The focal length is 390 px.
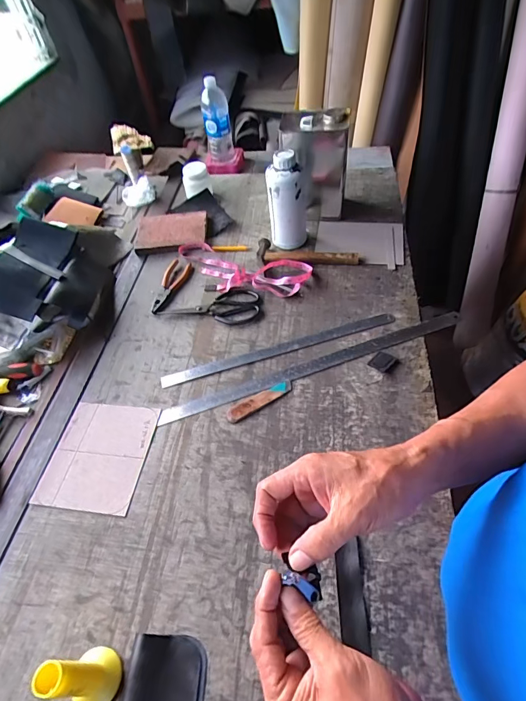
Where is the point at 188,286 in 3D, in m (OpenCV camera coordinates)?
(-0.180, -0.155, 0.950)

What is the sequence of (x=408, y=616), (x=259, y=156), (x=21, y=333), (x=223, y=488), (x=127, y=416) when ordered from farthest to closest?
(x=259, y=156)
(x=21, y=333)
(x=127, y=416)
(x=223, y=488)
(x=408, y=616)

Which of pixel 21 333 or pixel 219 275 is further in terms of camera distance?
pixel 219 275

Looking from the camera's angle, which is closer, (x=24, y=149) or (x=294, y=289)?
(x=294, y=289)

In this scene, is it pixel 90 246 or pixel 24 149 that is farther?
pixel 24 149

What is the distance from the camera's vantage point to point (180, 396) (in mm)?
749

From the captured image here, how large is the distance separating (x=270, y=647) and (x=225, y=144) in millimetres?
1324

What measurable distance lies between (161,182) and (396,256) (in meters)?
0.801

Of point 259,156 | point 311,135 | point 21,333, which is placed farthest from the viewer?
point 259,156

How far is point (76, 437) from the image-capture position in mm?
707

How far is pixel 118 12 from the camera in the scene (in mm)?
1786

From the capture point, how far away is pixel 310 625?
0.263 metres

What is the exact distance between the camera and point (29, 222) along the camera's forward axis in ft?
3.082

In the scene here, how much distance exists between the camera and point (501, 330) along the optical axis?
1.375m

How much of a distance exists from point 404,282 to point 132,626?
80.4cm

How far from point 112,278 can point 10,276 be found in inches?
8.70

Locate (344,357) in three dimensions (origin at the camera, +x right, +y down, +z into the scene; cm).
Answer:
(15.9, 1.3, 76.5)

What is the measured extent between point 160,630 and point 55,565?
0.622ft

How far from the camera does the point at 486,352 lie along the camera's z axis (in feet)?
4.905

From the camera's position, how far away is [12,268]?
0.854 m

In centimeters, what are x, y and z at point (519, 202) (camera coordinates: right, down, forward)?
(103.7, -59.7, 159.2)

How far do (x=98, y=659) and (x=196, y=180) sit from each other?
3.608 feet

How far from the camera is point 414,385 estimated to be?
71.1 centimetres
